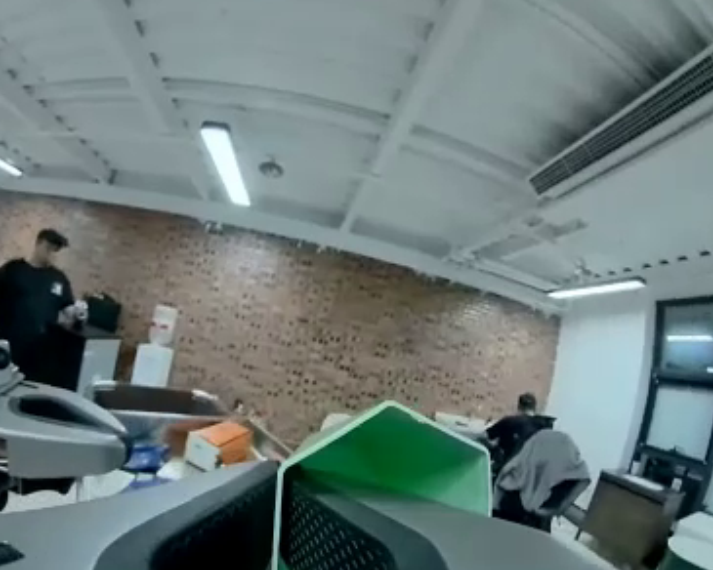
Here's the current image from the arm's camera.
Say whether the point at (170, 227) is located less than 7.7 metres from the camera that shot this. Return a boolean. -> True
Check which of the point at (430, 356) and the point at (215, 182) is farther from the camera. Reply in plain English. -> The point at (430, 356).
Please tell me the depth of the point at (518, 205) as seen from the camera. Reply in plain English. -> Approximately 3.46 metres.
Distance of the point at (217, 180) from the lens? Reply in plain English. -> The point at (217, 180) sits about 3.98 metres away.
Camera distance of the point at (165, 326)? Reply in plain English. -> I'd say 3.51 metres.
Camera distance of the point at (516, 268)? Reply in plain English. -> Around 4.96 metres.
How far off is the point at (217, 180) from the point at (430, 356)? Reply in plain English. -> Best guess: 4.28 metres.
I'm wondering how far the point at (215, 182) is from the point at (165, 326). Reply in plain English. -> I'd say 2.32 metres.
